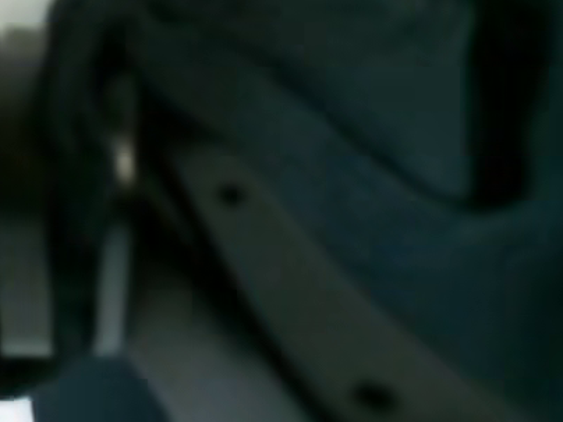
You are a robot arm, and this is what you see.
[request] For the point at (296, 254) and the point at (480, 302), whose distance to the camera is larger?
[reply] the point at (480, 302)
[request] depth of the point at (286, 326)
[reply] 6.9 cm
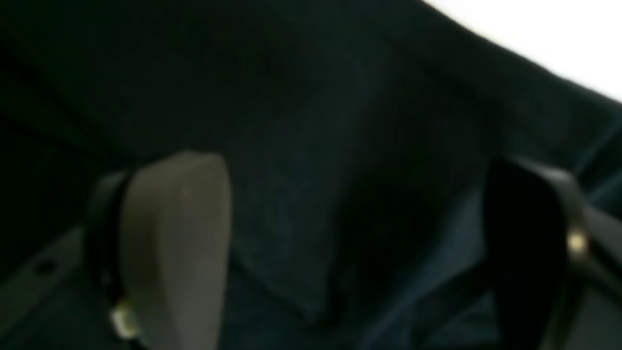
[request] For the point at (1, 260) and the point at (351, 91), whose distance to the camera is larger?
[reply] the point at (351, 91)
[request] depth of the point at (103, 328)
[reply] 8.1 cm
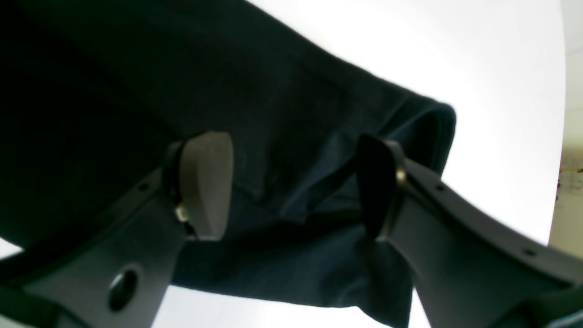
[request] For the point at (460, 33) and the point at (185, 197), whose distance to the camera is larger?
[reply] the point at (460, 33)
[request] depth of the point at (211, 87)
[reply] 13.9 cm
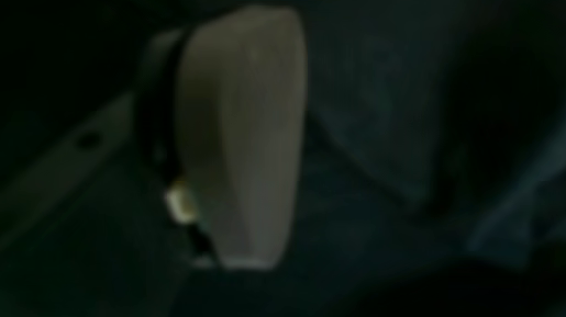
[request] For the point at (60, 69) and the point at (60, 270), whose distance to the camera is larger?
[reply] the point at (60, 69)
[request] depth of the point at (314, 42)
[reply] 14.5 cm
